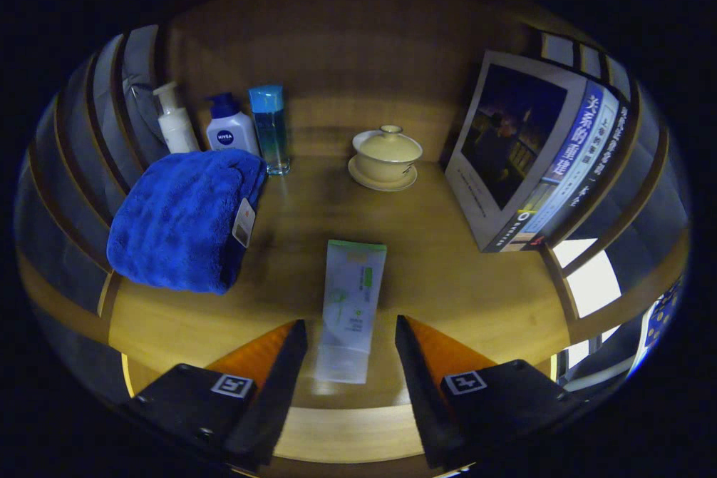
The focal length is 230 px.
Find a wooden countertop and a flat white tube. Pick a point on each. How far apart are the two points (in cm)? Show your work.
Wooden countertop: at (460, 295), depth ≈ 22.9 cm
Flat white tube: at (351, 307), depth ≈ 21.9 cm
Difference across the image ≈ 12.1 cm
Depth difference = 22.9 - 21.9 = 1.0 cm
Total distance = sqrt(difference across the image^2 + depth difference^2) = sqrt(12.1^2 + 1.0^2) = 12.1 cm
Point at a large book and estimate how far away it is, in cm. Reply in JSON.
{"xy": [517, 148], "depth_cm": 18.4}
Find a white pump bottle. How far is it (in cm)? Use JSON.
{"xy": [174, 121], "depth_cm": 23.0}
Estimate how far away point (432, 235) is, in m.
0.282
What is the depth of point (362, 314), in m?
0.214
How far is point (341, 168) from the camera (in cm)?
36.1
